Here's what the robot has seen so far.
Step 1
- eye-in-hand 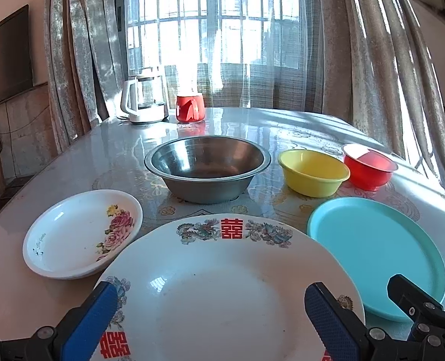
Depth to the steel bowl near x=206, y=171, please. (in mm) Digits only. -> 389
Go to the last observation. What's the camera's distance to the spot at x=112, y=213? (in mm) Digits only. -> 276
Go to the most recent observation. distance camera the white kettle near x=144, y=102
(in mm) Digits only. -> 729
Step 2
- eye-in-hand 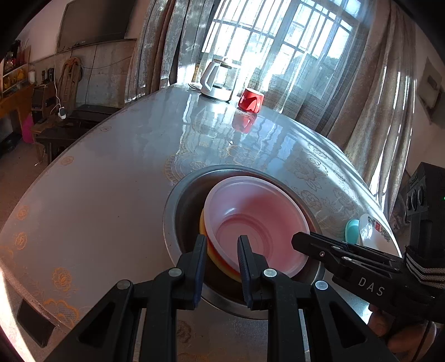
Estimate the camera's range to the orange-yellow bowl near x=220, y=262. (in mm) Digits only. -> 126
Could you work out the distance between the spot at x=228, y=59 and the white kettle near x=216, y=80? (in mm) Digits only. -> 114
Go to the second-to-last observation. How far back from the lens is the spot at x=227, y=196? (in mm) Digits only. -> 297
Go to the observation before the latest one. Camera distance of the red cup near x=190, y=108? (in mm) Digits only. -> 668
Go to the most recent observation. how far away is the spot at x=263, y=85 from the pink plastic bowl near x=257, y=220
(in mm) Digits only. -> 1082
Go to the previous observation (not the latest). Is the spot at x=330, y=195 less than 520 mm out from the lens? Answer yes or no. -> Yes.
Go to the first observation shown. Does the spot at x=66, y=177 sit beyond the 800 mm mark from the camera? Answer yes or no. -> No.
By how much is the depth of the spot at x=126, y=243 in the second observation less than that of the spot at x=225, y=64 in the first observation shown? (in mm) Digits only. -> 940
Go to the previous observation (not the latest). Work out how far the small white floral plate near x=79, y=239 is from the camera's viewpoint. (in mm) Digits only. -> 232
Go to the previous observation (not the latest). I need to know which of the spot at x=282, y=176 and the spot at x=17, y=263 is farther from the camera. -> spot at x=282, y=176
